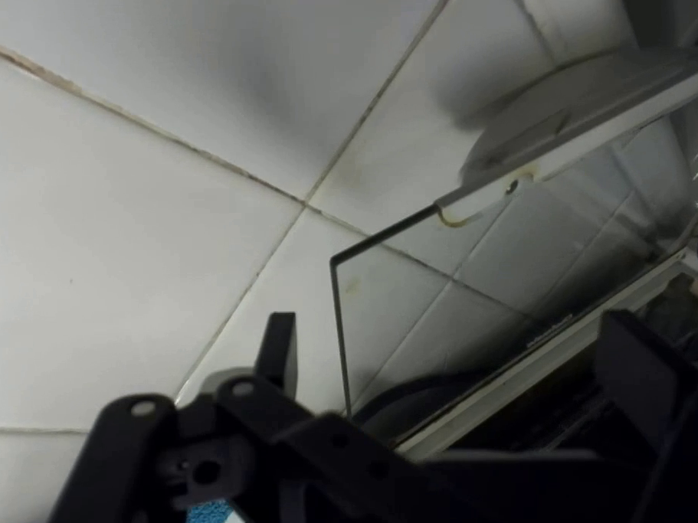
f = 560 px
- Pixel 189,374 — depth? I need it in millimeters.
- It's 217 millimeters away.
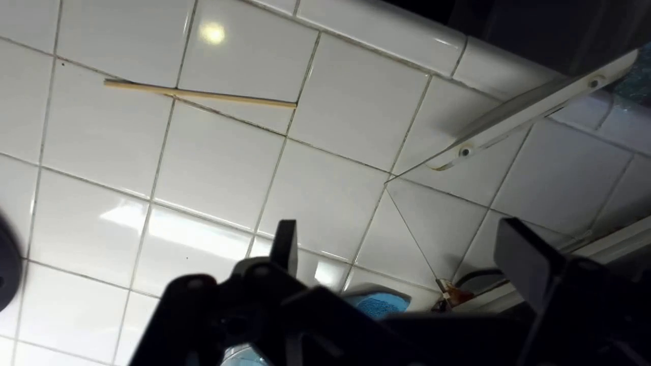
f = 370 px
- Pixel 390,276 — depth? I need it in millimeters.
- It's 418 millimeters away.
